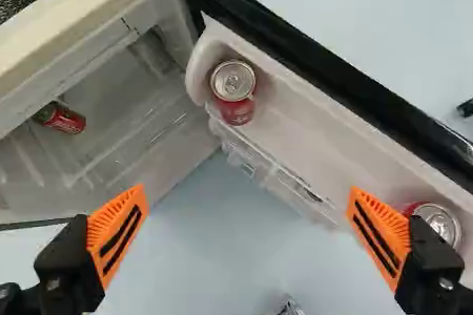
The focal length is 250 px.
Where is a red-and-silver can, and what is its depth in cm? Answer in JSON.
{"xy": [233, 77], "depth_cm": 30.2}
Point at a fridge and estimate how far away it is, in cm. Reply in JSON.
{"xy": [109, 69], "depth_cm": 67.4}
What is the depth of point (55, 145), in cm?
64.8
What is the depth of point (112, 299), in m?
0.89
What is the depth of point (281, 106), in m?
0.36
